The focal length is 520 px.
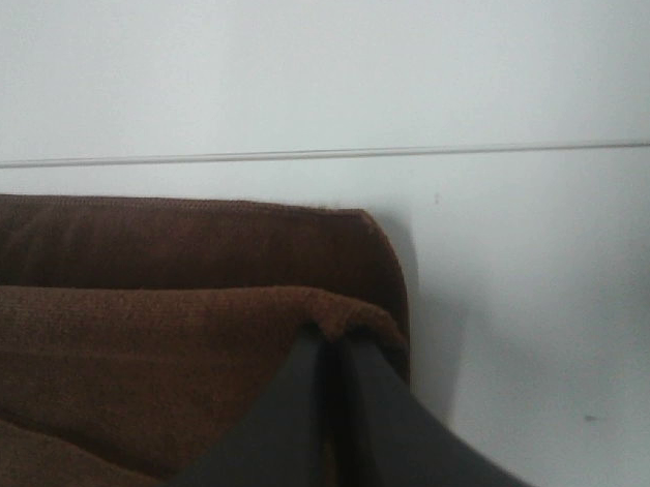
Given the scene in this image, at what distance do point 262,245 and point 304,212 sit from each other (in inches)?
0.83

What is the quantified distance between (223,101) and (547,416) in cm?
18.4

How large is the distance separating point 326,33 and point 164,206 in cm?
10.6

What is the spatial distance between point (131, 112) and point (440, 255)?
16.7 centimetres

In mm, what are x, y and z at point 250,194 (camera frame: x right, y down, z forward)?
(-32, -21, 223)

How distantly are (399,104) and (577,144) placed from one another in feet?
0.226

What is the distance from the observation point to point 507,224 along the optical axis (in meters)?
0.187

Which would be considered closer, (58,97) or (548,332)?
(548,332)

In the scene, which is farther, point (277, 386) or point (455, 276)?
point (455, 276)

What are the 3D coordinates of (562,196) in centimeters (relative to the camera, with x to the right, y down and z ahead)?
(8.4, -1.7, 18.4)

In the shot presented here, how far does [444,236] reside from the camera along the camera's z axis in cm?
19.3

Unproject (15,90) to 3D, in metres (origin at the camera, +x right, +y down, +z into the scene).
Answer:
(-0.170, -0.084, 0.285)

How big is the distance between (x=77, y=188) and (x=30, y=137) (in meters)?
0.048

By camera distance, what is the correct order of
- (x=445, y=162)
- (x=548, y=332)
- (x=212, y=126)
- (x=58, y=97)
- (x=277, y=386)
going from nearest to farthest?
(x=277, y=386) → (x=548, y=332) → (x=445, y=162) → (x=212, y=126) → (x=58, y=97)

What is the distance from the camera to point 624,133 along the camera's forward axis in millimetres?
183

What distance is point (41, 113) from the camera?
0.897 ft

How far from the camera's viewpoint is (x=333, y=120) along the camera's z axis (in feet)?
0.721

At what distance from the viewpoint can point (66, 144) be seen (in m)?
0.262

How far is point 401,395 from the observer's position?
86mm

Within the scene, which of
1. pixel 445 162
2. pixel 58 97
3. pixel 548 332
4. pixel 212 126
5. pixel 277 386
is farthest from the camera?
pixel 58 97

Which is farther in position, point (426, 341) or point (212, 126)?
point (212, 126)

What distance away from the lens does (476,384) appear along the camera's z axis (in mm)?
177

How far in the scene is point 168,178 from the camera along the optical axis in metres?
0.239
